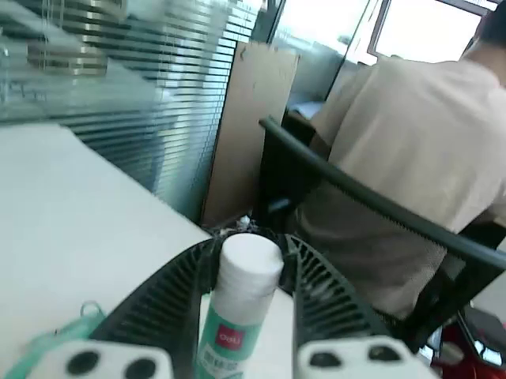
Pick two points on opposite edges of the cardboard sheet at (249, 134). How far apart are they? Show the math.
Actual size ≈ 71.6 cm
Edges: (230, 221), (269, 45)
Apparent size = √((269 − 230)² + (221 − 45)²) = 180 px
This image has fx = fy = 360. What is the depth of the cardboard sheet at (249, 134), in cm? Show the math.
Distance = focal length × actual size / apparent size = 360 × 71.6 / 180 = 143.2 cm
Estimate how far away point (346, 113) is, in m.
0.93
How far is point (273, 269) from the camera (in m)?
0.12
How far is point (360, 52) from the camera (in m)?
2.17
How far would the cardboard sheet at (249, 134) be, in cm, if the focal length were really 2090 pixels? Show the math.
Distance = focal length × actual size / apparent size = 2090 × 71.6 / 180 = 831.4 cm
